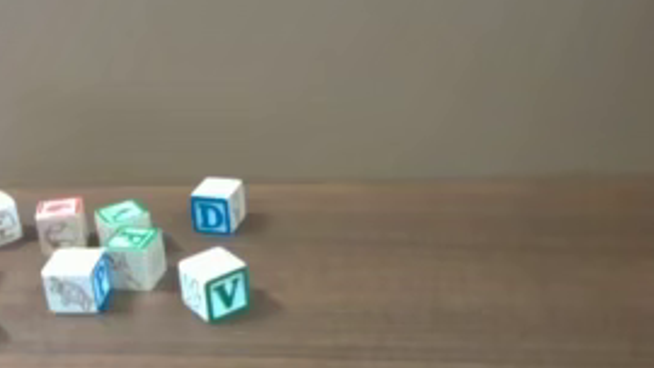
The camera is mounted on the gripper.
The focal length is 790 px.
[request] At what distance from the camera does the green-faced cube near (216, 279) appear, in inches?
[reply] 17.8 inches
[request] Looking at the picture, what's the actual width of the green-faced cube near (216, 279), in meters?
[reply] 0.042 meters
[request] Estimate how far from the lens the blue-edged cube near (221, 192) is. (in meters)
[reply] 0.548 meters
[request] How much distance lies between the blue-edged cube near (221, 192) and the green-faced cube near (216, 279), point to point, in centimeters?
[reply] 10.9 centimeters
